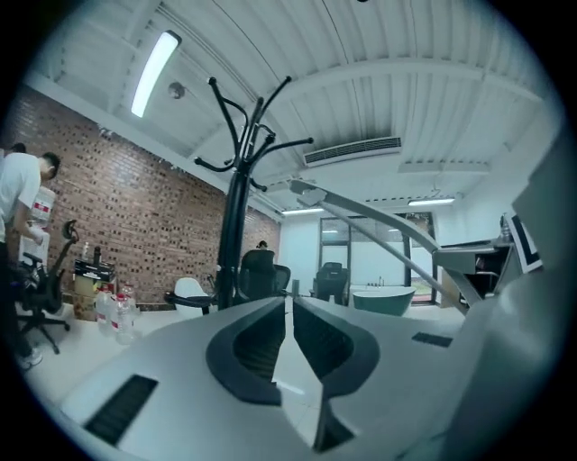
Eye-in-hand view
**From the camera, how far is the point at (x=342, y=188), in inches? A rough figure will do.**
Maybe 192 inches.

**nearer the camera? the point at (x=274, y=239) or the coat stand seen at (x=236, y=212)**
That would be the coat stand seen at (x=236, y=212).

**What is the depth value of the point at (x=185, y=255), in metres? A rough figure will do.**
Looks like 3.08 metres.

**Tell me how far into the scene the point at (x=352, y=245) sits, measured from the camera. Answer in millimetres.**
I'd estimate 5996 millimetres.

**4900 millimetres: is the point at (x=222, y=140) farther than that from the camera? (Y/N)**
N

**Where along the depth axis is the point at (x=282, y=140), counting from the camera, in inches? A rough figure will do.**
117 inches.

